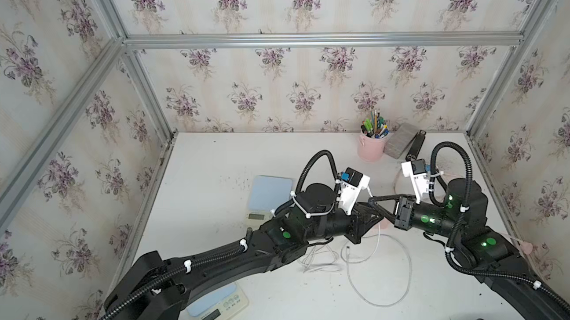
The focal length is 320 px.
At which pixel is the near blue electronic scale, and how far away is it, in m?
(218, 308), 0.803 m
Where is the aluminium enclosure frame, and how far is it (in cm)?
(125, 44), 93.1 cm
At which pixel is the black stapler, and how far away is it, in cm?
(418, 140), 118.8 cm
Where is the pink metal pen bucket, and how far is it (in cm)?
(370, 149), 111.0 cm
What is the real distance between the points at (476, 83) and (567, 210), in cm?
48.8
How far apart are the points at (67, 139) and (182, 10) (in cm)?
46.5
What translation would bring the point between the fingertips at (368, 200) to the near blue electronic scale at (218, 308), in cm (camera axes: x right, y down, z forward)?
-35.9, 28.0, 8.8
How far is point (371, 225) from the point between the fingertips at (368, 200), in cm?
5.6
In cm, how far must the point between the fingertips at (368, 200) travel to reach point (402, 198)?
8.4
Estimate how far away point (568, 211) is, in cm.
84.4
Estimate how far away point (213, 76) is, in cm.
107.4
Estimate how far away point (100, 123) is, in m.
0.879
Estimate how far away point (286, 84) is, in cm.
111.4
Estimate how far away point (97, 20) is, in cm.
86.1
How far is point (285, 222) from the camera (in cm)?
63.1
